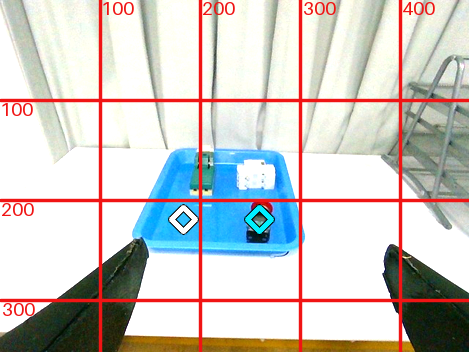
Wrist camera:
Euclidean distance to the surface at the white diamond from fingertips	43 centimetres
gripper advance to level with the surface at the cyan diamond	30 centimetres
